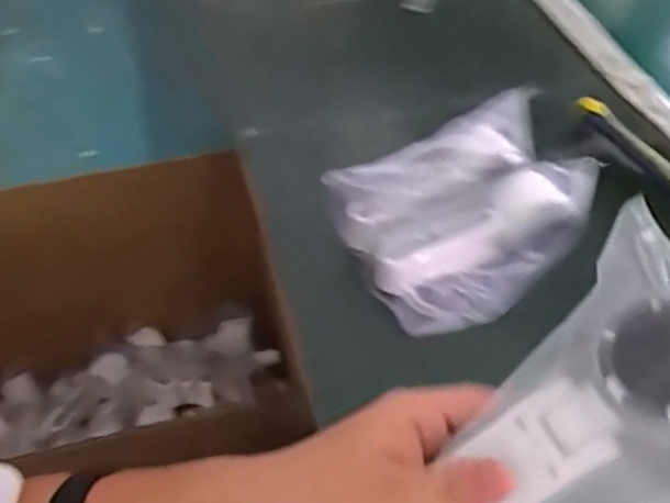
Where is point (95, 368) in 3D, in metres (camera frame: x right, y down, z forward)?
(-0.355, 0.173, 1.031)

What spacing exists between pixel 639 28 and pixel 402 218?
6.432 ft

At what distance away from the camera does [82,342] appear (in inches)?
40.86

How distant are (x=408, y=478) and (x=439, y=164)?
1.061 ft

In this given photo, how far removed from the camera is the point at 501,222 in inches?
22.10

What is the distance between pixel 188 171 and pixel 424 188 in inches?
16.39

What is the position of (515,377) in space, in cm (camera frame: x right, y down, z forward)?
(8.3, 5.8, 32.0)

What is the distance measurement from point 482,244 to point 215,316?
668 millimetres

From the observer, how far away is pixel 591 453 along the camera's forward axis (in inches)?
11.64

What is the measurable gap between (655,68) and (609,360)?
221.0 centimetres

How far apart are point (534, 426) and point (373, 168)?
0.297m

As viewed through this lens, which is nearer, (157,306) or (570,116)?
(570,116)

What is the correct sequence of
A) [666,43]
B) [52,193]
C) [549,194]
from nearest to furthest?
1. [549,194]
2. [52,193]
3. [666,43]

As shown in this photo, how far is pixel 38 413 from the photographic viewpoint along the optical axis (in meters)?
1.059

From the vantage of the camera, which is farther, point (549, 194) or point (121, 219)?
point (121, 219)

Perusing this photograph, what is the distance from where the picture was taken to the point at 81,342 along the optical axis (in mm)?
1033

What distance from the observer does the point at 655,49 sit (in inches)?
85.67

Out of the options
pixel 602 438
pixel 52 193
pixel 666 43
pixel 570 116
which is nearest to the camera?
pixel 602 438

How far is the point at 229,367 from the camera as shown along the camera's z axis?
41.08 inches

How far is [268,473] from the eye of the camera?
0.348 metres

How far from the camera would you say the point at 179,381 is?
1.010 metres

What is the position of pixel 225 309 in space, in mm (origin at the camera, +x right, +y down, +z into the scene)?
(-173, 91, 1104)

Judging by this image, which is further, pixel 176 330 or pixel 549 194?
pixel 176 330
